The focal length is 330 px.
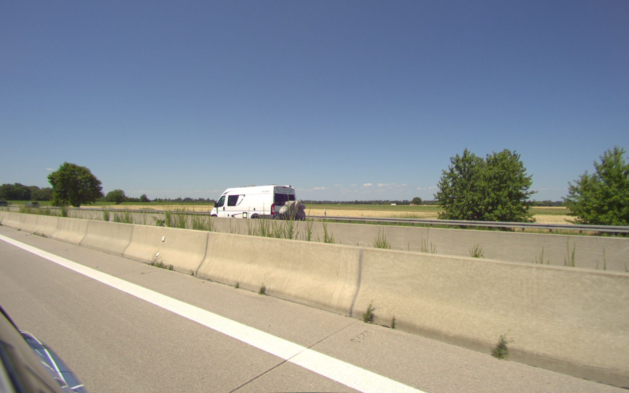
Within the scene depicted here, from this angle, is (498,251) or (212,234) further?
(212,234)

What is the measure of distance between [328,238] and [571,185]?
22.3m

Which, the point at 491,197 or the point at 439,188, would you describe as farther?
the point at 439,188

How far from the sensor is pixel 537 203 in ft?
76.1

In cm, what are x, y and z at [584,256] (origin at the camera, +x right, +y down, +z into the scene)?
(378, 82, 449)

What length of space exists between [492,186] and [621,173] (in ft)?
22.3

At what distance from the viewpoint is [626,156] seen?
1954cm

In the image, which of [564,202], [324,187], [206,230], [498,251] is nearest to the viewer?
[498,251]

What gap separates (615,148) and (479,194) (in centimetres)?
804

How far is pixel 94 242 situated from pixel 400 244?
9.12m

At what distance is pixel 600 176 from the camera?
2073cm

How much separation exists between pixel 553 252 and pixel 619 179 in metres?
21.4

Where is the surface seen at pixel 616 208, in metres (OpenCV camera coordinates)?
(18.11, 0.74, 19.27)

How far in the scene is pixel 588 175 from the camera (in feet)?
68.2

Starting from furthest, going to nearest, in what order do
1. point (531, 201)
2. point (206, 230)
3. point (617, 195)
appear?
point (531, 201) > point (617, 195) > point (206, 230)

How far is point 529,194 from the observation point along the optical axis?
23.9 m

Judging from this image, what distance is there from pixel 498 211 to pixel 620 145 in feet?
25.4

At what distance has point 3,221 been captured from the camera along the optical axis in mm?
20742

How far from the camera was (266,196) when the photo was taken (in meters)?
18.2

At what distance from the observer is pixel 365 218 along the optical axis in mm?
25747

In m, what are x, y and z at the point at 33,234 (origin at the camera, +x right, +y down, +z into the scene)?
(-12.26, 1.70, 14.51)

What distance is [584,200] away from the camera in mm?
20835

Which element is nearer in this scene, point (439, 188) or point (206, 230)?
point (206, 230)
